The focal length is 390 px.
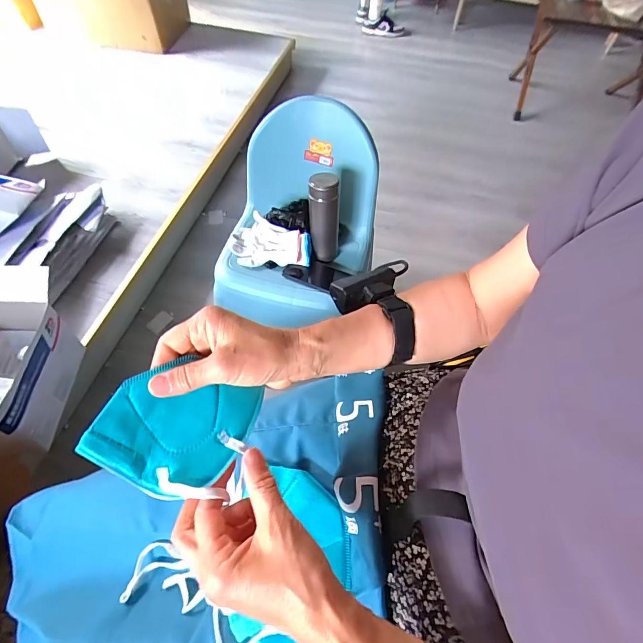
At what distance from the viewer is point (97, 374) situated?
3.262 feet

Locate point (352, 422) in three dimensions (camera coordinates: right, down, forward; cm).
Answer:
(3.4, 10.9, 42.0)

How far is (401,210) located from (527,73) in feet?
3.496

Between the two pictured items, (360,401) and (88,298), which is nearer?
(360,401)

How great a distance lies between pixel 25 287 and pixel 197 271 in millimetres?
503

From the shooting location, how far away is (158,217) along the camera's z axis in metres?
1.225

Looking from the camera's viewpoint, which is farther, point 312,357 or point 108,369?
point 108,369

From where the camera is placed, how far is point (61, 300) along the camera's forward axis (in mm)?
951

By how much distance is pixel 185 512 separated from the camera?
298 mm

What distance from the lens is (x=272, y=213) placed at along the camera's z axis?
31.96 inches

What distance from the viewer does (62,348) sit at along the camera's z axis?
817 mm

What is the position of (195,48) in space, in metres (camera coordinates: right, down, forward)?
(-0.544, -1.180, 1.690)

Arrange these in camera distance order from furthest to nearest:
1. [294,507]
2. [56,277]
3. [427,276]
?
[427,276] > [56,277] > [294,507]

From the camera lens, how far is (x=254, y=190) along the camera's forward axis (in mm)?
1060

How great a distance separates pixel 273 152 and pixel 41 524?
0.829 meters

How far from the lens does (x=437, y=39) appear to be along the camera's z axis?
2302mm

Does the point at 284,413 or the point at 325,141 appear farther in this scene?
the point at 325,141

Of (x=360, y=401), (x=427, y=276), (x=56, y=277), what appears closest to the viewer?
(x=360, y=401)

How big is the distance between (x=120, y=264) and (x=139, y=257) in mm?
55

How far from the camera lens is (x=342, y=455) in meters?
0.387

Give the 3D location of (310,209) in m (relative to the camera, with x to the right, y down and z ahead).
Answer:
(-0.023, -0.229, 0.801)

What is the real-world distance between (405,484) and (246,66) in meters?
1.844

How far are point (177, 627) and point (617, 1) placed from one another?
2225 mm
